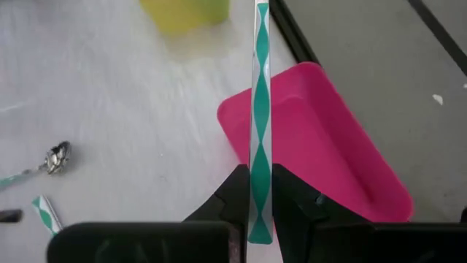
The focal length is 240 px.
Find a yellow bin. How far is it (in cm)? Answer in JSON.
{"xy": [186, 13], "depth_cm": 32.5}
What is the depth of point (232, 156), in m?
0.31
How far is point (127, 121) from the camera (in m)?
0.33
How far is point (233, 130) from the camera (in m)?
0.30
